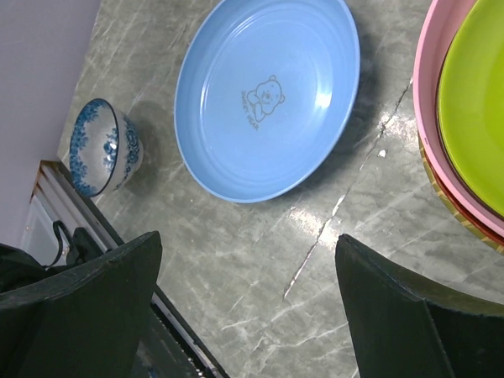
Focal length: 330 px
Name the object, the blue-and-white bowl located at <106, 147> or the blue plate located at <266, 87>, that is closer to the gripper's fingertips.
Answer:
blue plate
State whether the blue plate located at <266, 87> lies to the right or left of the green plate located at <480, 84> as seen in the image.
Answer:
left
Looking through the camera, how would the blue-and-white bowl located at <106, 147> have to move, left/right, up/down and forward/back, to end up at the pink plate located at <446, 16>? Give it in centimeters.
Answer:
30.9 right, 2.8 up, 27.0 back
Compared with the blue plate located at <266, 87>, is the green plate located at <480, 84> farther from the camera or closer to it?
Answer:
closer
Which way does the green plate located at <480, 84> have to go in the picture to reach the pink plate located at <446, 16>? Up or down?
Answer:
up
